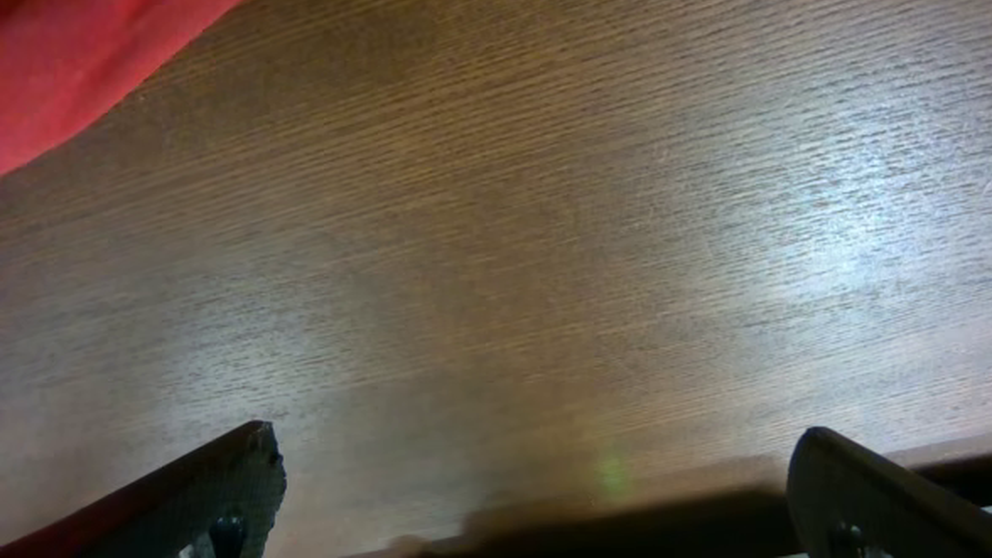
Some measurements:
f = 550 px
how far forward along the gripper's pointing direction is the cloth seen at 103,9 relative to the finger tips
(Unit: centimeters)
The cloth seen at 103,9: 10.4 cm.
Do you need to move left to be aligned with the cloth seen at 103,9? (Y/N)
Y
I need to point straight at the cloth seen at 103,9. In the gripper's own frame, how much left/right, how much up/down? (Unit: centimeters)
You'd move 12.9 cm left and 7.0 cm up.
